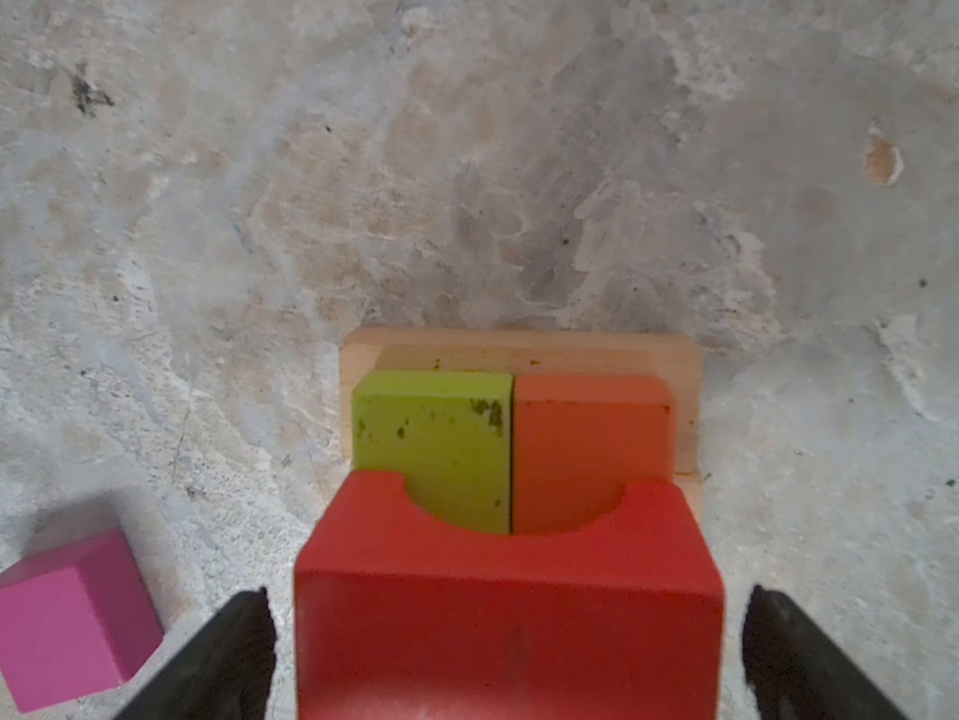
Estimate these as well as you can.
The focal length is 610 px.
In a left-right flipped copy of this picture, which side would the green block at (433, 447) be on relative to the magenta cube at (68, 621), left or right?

left

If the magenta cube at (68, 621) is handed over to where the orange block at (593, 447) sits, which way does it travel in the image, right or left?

right

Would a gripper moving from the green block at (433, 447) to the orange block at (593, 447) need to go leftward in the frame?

no

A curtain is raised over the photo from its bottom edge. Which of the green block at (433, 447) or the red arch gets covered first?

the red arch

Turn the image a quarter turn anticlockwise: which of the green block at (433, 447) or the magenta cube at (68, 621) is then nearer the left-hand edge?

the green block

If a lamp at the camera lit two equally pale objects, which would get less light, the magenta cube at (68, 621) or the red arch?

the magenta cube

